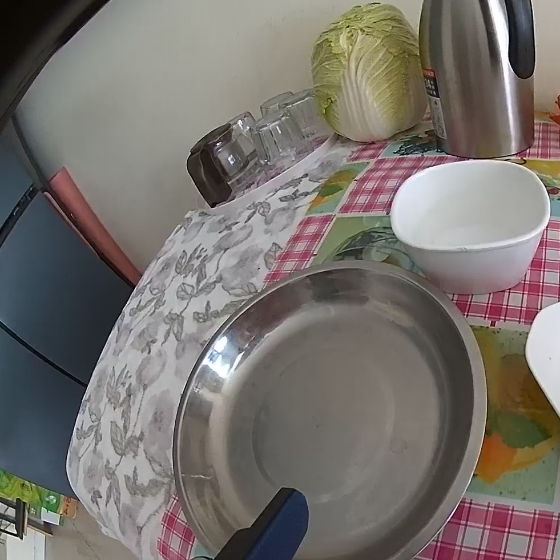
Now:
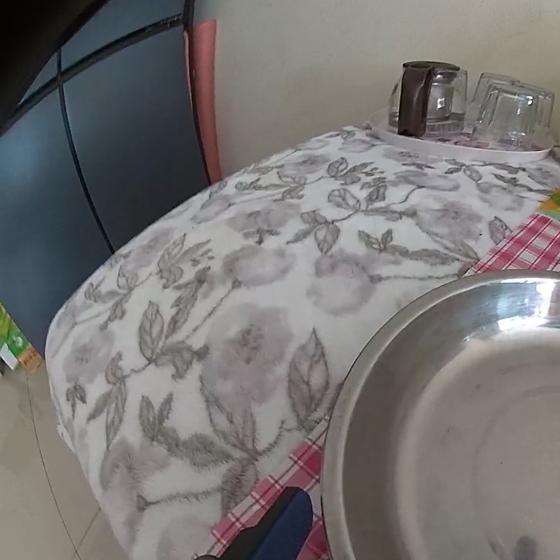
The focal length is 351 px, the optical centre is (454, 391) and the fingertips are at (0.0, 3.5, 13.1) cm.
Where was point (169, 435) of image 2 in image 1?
[140, 488]
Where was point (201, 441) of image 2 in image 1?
[152, 482]
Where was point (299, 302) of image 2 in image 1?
[173, 381]
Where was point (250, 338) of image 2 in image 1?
[157, 416]
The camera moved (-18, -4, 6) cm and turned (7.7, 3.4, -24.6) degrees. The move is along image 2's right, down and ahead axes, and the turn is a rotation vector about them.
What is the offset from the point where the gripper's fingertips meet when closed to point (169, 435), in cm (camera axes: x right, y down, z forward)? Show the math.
Match in image 1: (140, 488)
Lens distortion: too large to triangulate
Depth ~ 14.3 cm
Right of the camera ~ -15.5 cm
Down from the camera ~ 2.4 cm
From the fingertips = (right, down, depth) - fingertips = (-15.5, 2.4, 14.3) - (0.0, 3.5, 13.1) = (-15.5, -1.1, 1.2) cm
Would the fingertips close on that exact spot? no
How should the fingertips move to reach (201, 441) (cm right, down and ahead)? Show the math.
Match in image 1: (152, 482)
Lens distortion: too large to triangulate
Depth ~ 14.5 cm
Right of the camera ~ -13.0 cm
Down from the camera ~ 2.6 cm
From the fingertips = (right, down, depth) - fingertips = (-13.0, 2.6, 14.5) - (0.0, 3.5, 13.1) = (-13.0, -0.9, 1.4) cm
Would the fingertips close on that exact spot? no
